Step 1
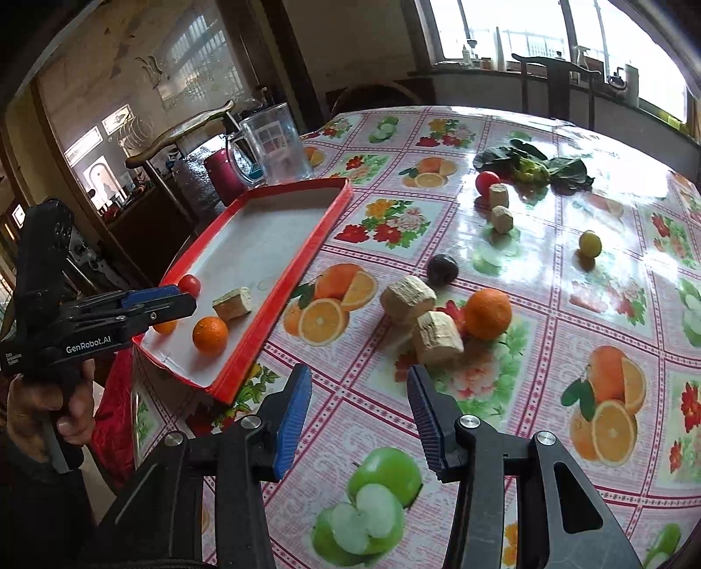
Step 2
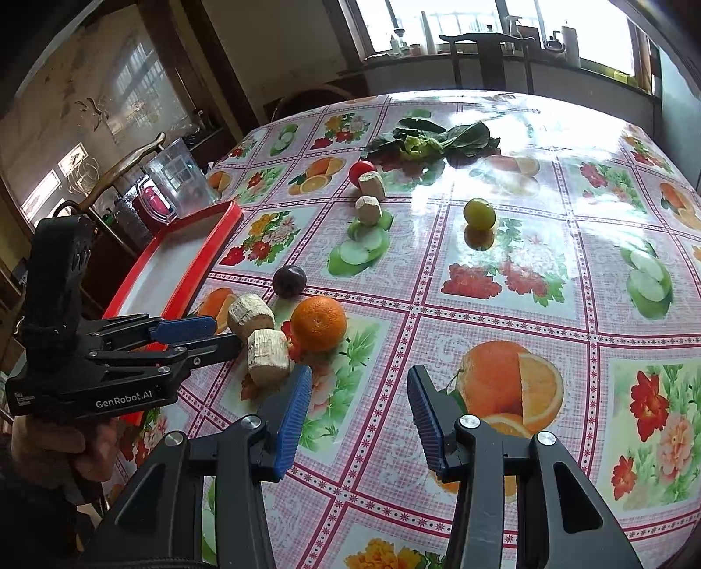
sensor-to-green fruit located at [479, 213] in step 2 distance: 18.8 centimetres.
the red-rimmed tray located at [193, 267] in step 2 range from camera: 25.1 centimetres.
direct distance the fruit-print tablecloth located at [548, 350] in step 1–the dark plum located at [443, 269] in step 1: 10.4 centimetres.
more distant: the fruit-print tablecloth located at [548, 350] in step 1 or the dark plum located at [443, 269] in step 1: The dark plum.
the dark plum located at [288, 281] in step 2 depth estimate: 20.2 centimetres.
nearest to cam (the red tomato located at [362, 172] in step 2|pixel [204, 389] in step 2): Pixel [204, 389] in step 2.
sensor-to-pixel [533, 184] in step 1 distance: 27.1 centimetres.
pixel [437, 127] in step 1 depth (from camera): 39.0 centimetres.
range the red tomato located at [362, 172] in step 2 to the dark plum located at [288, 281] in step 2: 14.6 centimetres.
